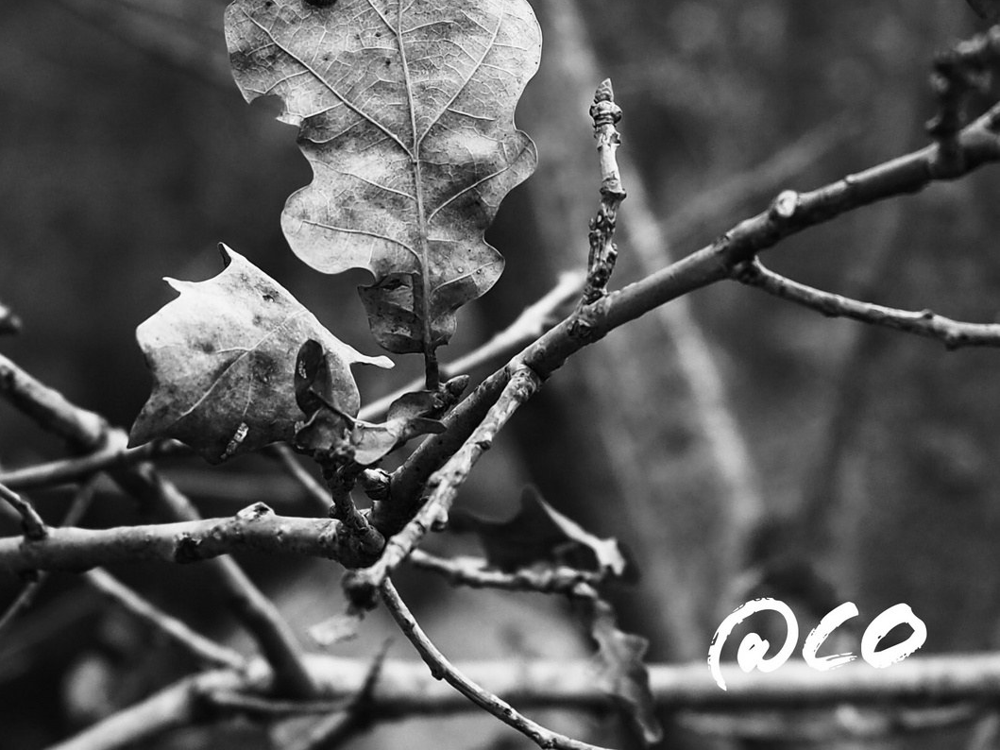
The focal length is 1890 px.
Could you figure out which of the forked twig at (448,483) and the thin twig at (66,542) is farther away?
The thin twig
